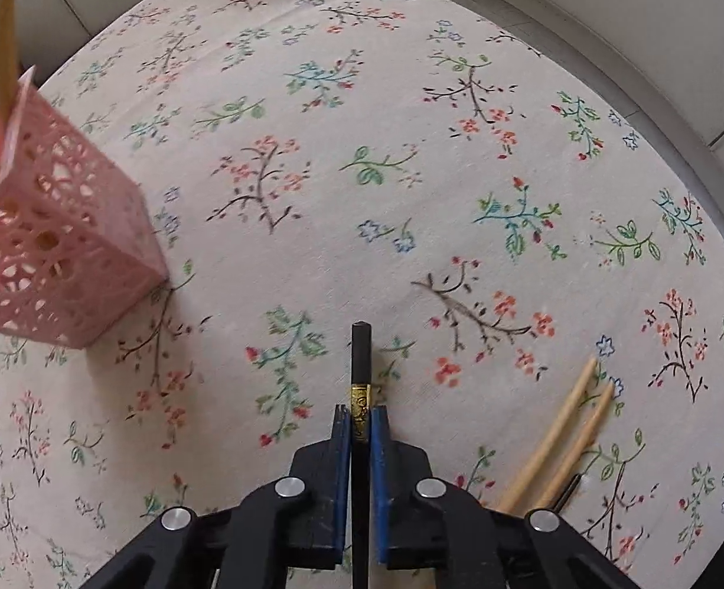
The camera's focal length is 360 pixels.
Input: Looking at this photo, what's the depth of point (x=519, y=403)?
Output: 12.6 cm
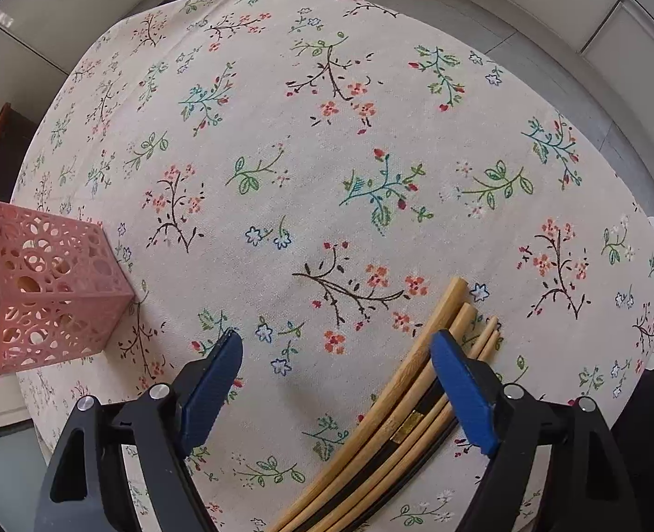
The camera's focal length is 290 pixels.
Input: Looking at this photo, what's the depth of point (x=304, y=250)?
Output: 13.6 cm
